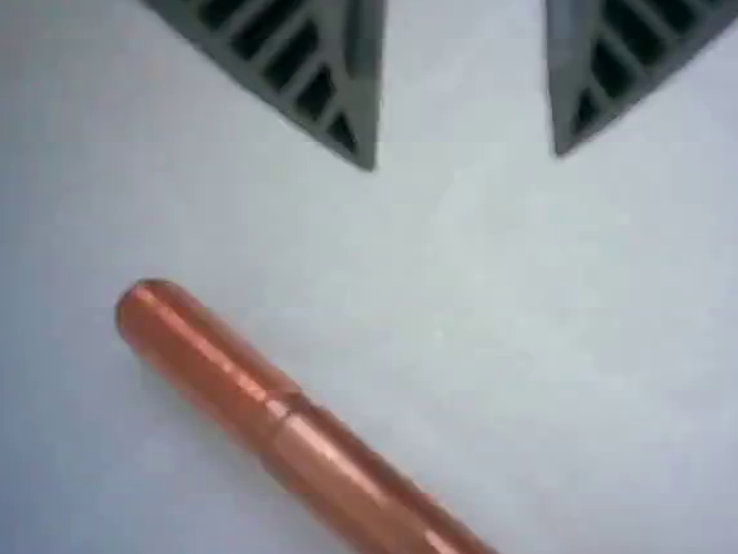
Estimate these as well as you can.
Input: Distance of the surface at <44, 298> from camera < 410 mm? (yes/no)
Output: yes
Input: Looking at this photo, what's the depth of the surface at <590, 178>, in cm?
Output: about 15.5 cm
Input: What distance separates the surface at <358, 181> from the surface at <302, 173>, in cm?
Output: about 1.5 cm
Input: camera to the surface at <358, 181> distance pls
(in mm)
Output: about 160 mm
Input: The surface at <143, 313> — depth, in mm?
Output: about 169 mm
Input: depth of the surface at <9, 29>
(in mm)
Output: about 143 mm
